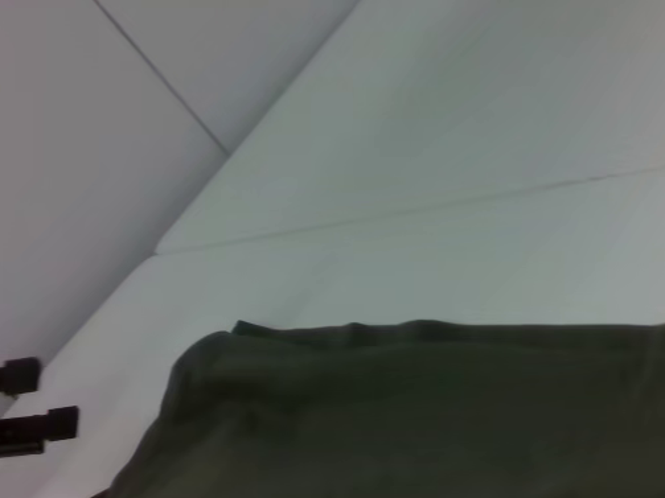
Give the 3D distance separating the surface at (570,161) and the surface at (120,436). 398 mm
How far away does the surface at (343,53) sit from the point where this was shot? 1085 mm
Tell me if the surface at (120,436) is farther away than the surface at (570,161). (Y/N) Y
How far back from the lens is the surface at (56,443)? 707 mm
